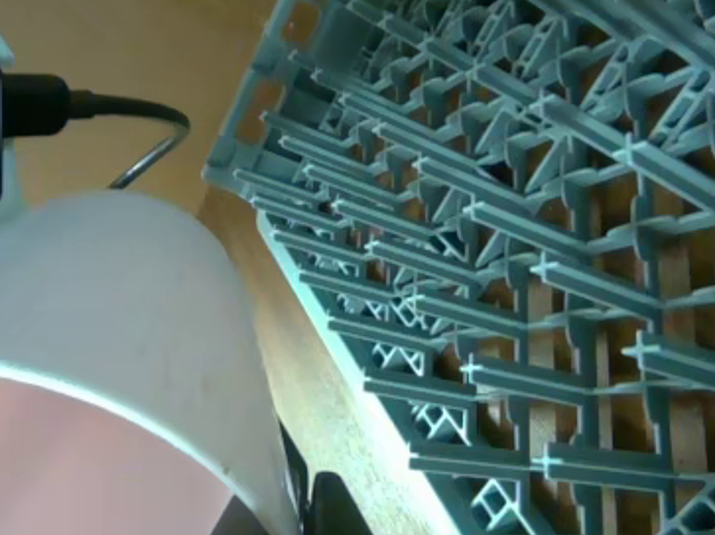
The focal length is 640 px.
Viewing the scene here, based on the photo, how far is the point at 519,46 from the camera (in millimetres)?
419

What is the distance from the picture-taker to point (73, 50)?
2.239 ft

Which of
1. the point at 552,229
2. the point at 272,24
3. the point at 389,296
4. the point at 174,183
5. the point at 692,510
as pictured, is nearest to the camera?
the point at 692,510

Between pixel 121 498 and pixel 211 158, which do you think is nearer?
pixel 121 498

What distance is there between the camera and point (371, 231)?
512mm

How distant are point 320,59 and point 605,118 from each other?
0.266 meters

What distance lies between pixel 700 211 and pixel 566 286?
0.266 ft

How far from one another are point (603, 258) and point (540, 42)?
5.79 inches

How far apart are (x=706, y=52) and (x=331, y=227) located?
302 millimetres

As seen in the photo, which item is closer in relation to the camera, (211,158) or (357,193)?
(357,193)

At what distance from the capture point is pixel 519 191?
15.09 inches

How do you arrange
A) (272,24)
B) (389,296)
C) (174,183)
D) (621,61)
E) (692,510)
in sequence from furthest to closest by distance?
(174,183) → (272,24) → (389,296) → (621,61) → (692,510)

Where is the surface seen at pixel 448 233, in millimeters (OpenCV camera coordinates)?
(58, -23, 431)

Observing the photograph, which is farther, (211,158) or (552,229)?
(211,158)

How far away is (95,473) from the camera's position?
0.114 meters

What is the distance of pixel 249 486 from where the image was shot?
0.226ft

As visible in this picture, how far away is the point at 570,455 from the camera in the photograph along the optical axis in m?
0.260

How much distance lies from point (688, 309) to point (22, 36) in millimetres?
676

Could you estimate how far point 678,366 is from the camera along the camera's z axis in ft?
0.767

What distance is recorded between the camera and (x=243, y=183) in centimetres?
58.0

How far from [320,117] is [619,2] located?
0.341 meters

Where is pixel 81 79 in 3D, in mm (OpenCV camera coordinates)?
(-316, -215, 701)

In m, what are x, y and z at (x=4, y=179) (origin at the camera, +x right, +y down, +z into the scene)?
(-0.087, -0.022, 0.149)
